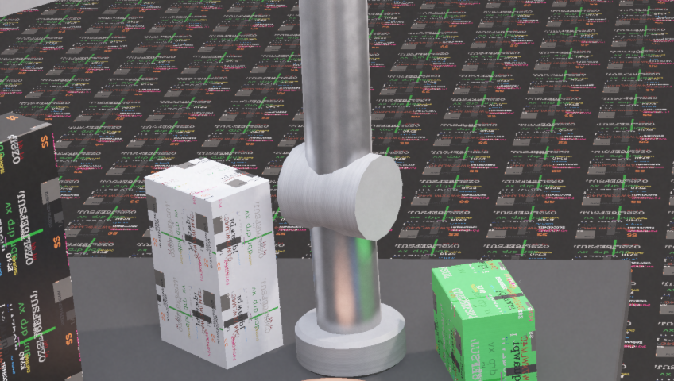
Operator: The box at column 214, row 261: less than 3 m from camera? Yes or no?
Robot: Yes.
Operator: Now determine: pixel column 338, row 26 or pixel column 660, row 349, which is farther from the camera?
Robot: pixel column 660, row 349
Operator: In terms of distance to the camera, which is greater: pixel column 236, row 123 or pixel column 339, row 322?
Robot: pixel column 236, row 123
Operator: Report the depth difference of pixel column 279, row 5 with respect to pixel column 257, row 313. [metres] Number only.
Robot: 3.33
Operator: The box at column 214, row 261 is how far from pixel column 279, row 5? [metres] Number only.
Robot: 3.41
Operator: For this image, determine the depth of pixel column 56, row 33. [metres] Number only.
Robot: 5.19
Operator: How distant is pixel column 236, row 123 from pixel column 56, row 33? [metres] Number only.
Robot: 0.86
